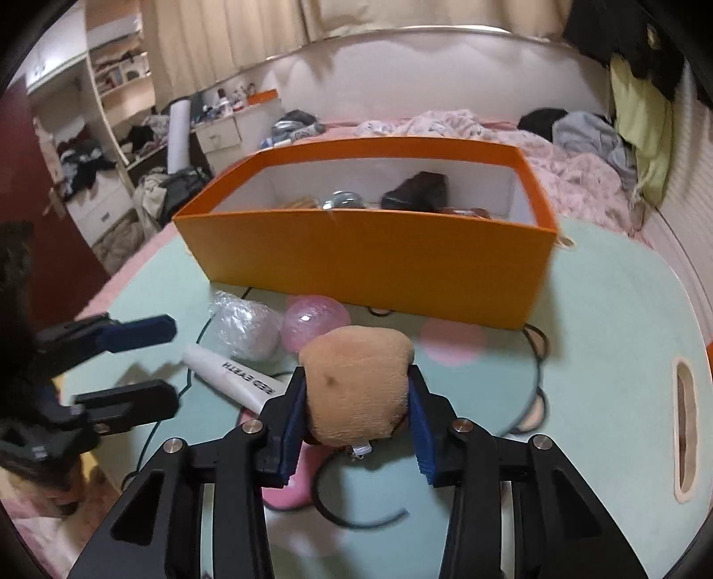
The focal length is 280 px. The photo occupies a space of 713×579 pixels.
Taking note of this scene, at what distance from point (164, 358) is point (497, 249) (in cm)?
21.8

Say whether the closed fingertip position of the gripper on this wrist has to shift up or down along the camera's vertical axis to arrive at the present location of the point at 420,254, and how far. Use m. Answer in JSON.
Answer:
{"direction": "up", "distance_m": 0.057}

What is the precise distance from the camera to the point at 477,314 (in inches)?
5.27

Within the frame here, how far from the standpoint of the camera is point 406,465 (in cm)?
10.2

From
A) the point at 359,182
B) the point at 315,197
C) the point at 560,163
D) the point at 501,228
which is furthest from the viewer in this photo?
the point at 560,163

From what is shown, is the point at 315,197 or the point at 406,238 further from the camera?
the point at 315,197

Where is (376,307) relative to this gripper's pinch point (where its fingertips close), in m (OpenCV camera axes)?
(0.011, -0.034, 0.031)

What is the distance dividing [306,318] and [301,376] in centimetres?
4.1

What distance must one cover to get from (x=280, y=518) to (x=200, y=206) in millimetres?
221

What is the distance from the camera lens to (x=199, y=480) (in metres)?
0.059

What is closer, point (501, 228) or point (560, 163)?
point (501, 228)

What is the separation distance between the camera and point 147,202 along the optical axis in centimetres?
133.0

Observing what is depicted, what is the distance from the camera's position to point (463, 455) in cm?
6.4

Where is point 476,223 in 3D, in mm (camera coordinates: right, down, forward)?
(46, -30, 95)

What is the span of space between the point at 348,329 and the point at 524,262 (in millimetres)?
81

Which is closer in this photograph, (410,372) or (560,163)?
(410,372)

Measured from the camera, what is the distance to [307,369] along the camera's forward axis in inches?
4.18

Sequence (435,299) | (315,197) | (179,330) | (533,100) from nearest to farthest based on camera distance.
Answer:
(435,299) < (179,330) < (315,197) < (533,100)

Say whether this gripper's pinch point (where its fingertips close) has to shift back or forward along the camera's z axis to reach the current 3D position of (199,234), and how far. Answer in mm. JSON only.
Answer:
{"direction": "forward", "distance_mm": 36}

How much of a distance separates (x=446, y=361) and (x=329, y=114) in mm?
1706

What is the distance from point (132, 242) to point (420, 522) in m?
2.236

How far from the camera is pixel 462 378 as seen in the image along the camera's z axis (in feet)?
0.410

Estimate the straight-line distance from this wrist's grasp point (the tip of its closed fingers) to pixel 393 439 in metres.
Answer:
0.034

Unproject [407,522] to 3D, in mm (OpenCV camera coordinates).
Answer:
(21, 89, 83)

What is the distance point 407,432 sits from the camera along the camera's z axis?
112 mm

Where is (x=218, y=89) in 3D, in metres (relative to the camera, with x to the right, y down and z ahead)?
(-1.011, -1.572, 1.372)

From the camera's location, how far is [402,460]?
4.07 inches
